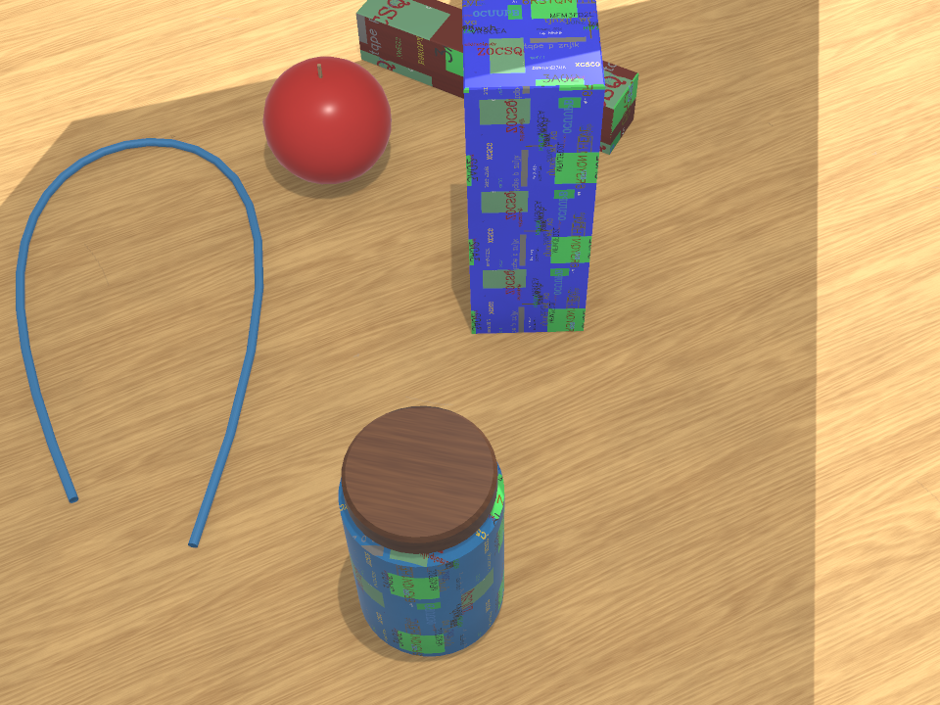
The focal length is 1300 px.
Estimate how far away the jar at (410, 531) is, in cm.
61.7
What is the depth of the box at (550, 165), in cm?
68.5
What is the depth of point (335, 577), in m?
0.712
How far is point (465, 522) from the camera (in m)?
0.581
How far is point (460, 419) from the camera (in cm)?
61.1
